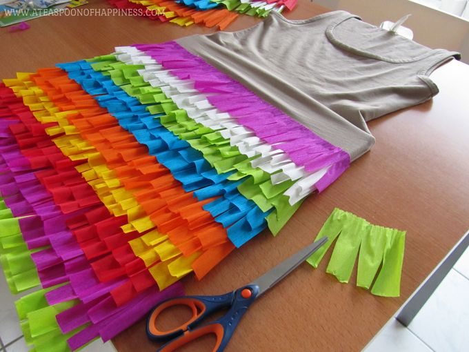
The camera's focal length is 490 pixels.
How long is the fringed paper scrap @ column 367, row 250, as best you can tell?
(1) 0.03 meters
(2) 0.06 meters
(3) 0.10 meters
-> (3)
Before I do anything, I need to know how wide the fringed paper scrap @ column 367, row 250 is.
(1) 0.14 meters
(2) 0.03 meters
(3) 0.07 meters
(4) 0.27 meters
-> (3)
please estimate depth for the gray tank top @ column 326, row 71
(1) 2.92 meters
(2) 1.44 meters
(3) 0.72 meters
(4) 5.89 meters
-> (3)
